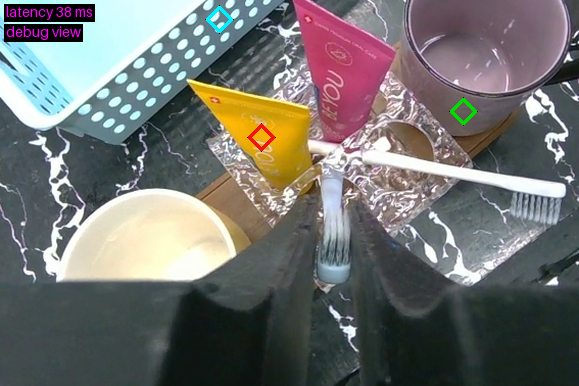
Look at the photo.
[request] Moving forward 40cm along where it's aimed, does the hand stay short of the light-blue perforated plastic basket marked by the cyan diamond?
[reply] No.
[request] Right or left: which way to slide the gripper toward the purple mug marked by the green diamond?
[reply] Right.
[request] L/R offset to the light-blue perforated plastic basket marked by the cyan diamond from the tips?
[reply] 8.2cm left.
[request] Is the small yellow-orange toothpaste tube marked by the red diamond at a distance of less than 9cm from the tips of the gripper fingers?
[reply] Yes.
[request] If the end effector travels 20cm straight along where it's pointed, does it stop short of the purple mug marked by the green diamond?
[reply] No.
